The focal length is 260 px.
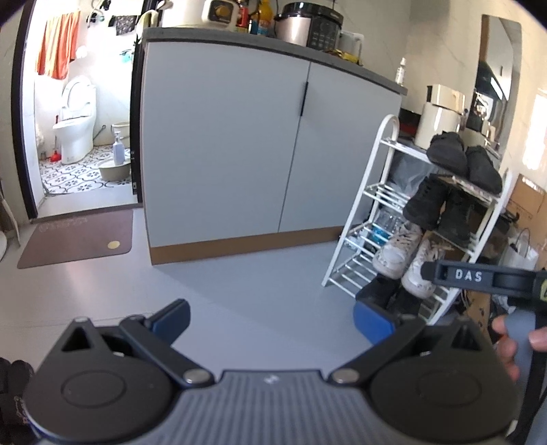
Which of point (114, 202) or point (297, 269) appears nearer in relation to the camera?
point (297, 269)

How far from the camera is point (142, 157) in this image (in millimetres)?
625

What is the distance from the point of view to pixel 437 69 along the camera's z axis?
3.503ft

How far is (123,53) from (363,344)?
318.7cm

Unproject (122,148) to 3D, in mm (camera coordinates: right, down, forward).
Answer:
(-1011, -622, 1403)

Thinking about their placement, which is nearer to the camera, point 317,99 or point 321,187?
point 317,99

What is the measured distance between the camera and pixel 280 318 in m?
0.756

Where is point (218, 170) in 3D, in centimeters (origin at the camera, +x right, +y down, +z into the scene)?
(-16.6, -21.6, 75.2)

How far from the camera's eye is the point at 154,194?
2.315ft

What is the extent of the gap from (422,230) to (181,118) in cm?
79.8

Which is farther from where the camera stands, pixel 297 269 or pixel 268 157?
pixel 297 269

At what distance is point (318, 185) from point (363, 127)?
29.5 cm

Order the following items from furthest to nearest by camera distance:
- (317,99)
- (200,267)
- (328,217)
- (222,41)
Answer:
(328,217) → (200,267) → (317,99) → (222,41)

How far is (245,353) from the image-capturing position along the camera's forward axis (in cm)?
63.4

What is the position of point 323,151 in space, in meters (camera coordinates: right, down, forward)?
(0.190, -0.323, 0.861)

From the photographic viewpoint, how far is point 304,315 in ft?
2.556

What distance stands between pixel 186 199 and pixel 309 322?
54.9cm

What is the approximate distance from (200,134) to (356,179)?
2.169 ft

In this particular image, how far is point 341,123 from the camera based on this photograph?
817 millimetres

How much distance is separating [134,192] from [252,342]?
1.015m

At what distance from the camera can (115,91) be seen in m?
2.002

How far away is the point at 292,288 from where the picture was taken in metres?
0.876

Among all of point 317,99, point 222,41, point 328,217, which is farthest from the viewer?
point 328,217
